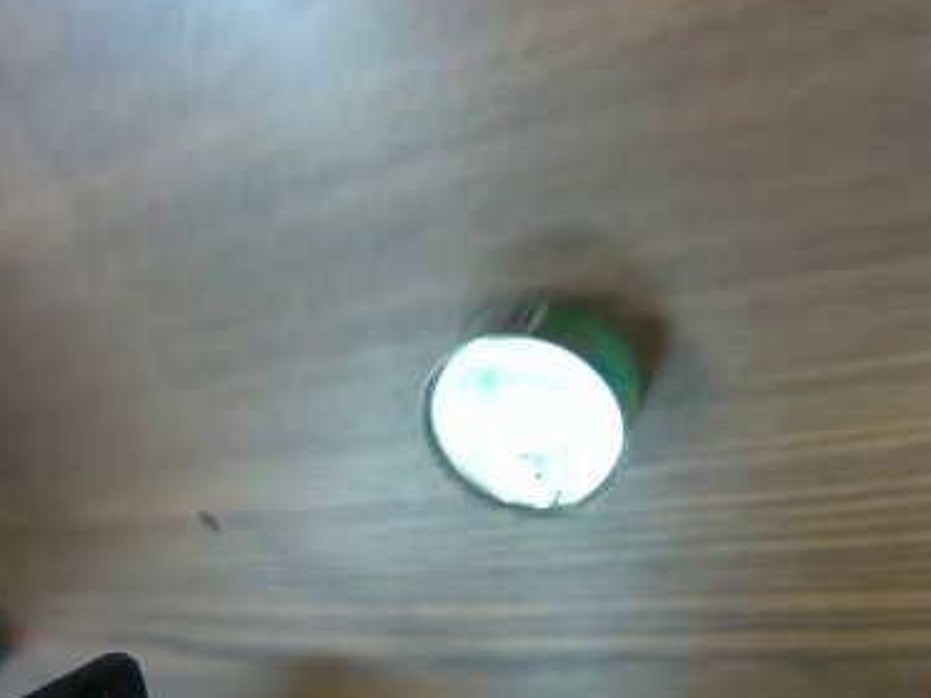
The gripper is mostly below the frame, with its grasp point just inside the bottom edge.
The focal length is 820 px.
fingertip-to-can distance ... 17.9 cm
